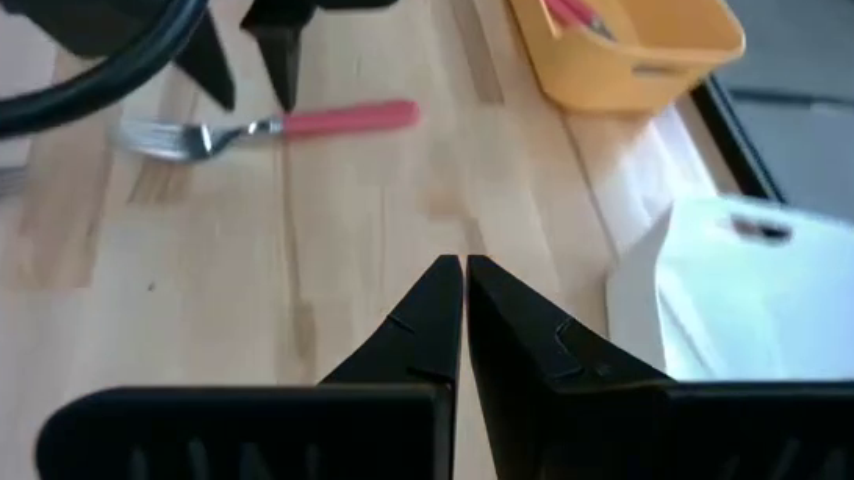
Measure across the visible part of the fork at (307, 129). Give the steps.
True span ≈ 18.4 cm
Edges: (120, 143), (413, 122)
Span in the image = √((413 - 120)² + (143 - 122)²) = 294 px
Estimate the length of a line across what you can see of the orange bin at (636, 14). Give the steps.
True span ≈ 16.3 cm
Edges: (516, 14), (732, 14)
Span in the image = 732 - 516 = 216 px
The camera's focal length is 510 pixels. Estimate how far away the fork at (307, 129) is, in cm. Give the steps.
Depth = focal length × true span / span in the image = 510 × 18.4 / 294 = 31.9 cm
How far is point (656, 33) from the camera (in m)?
0.45
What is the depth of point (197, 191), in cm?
29.5
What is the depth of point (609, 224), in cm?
35.4
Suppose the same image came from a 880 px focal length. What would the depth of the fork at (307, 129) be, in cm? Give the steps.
Depth = focal length × true span / span in the image = 880 × 18.4 / 294 = 55.1 cm
